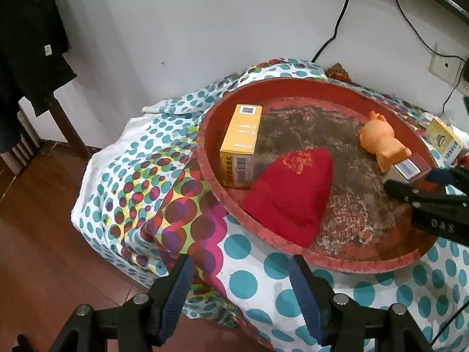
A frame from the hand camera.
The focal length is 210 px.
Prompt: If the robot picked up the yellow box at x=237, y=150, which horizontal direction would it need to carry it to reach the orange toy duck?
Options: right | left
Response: right

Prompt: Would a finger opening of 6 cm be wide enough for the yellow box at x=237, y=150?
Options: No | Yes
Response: Yes

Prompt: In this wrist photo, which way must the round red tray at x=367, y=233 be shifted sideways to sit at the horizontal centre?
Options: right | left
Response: left

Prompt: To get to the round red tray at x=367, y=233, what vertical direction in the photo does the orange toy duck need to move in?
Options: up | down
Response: down

